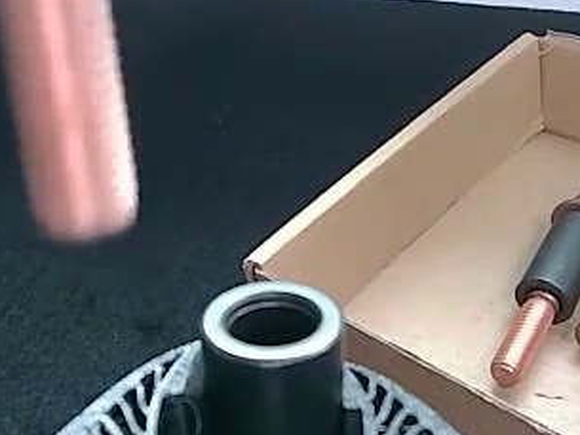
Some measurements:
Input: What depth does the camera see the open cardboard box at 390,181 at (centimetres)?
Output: 27.4 centimetres.
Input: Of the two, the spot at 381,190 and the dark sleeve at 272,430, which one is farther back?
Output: The spot at 381,190.
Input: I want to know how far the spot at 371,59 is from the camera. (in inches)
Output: 15.7 inches.
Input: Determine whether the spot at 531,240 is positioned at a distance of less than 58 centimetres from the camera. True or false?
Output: True.
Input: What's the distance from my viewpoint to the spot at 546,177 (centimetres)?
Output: 30.9 centimetres.
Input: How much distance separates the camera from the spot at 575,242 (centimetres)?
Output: 26.2 centimetres.
